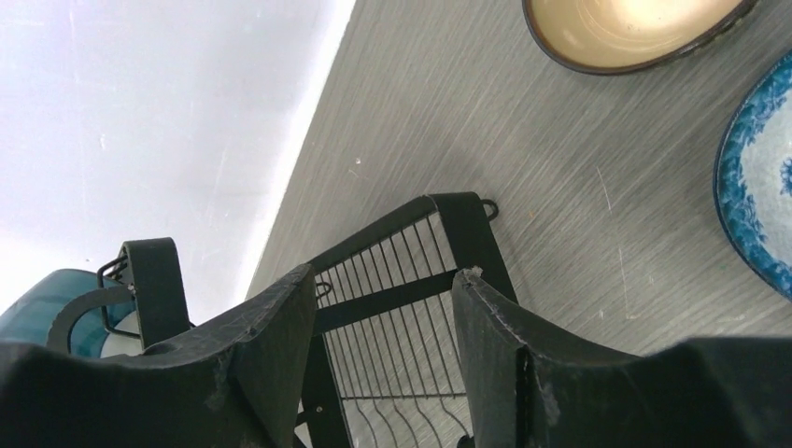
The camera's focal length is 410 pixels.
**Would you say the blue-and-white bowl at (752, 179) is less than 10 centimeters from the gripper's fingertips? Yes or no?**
No

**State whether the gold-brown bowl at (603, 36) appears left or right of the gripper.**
Right

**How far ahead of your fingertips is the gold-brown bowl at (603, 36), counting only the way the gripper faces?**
5.2 inches

